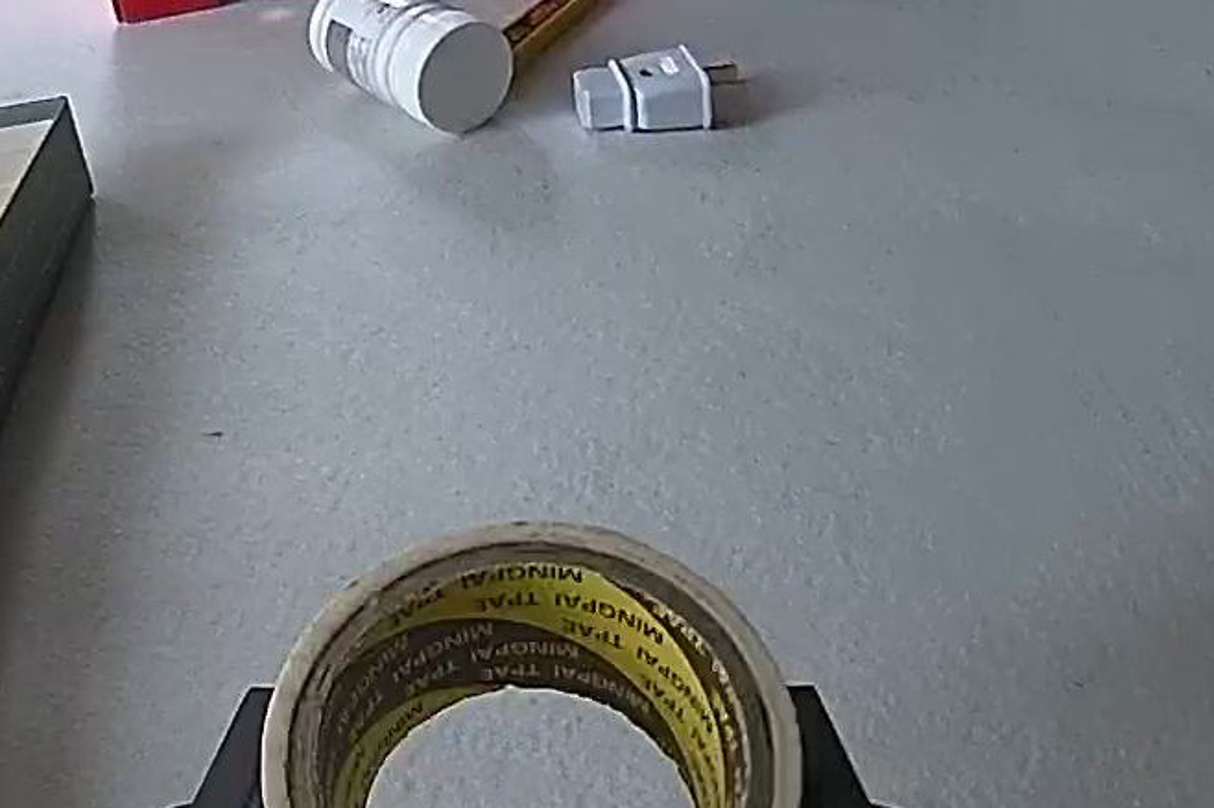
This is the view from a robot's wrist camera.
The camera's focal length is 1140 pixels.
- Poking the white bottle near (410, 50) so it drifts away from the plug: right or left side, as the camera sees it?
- right
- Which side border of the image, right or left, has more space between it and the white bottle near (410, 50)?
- right
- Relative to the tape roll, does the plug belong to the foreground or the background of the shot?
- the background
